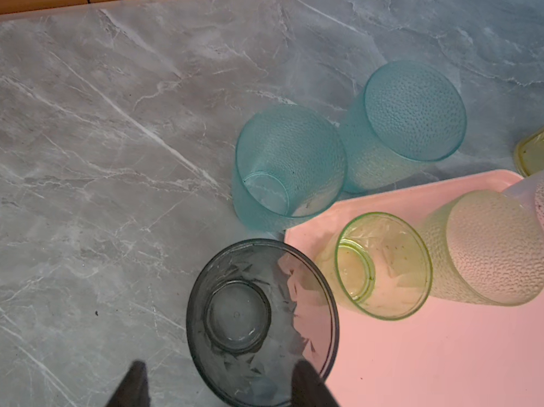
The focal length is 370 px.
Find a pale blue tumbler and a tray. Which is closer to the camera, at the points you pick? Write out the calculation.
Pale blue tumbler: at (404, 125), depth ≈ 26.7 cm
Tray: at (480, 395), depth ≈ 32.1 cm
Depths: 26.7 < 32.1
Closer: pale blue tumbler
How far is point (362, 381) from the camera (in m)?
0.317
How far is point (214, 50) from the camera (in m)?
0.409
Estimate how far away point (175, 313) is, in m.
0.324
